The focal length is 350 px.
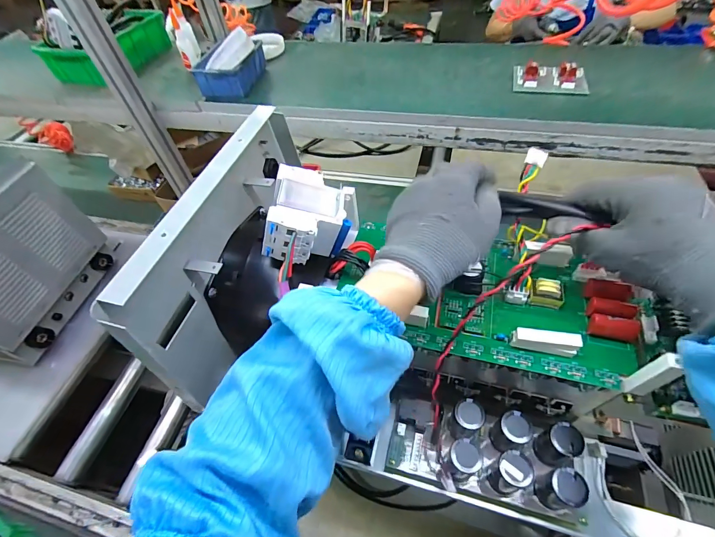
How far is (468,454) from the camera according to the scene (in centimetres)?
32.2

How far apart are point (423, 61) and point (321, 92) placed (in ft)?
0.710

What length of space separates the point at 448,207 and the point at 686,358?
0.592 feet

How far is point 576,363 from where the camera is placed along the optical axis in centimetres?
28.6

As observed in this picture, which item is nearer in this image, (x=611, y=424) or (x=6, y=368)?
(x=611, y=424)

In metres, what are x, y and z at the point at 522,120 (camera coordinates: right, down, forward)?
(0.262, -0.234, 0.551)

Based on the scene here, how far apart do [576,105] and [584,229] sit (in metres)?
0.402

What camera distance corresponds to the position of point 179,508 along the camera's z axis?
7.52 inches

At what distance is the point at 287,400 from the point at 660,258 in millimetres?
264

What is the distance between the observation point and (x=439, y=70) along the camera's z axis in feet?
2.215

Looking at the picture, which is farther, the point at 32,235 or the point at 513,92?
the point at 32,235

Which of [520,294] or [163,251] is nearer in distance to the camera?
[163,251]

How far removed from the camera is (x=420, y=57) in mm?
710

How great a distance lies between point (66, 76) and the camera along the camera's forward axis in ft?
2.568

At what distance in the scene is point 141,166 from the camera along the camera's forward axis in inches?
40.54

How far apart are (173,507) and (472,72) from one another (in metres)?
0.758

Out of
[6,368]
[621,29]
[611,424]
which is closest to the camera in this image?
[611,424]

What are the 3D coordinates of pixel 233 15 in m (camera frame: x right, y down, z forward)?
(-0.468, -0.956, 1.313)

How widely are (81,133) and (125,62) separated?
0.534 metres

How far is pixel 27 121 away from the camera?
1.224 m

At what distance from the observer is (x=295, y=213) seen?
309 mm

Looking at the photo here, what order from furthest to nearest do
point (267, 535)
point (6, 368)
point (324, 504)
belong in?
1. point (6, 368)
2. point (324, 504)
3. point (267, 535)

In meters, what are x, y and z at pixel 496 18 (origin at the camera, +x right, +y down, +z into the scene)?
(0.518, -0.926, 1.290)
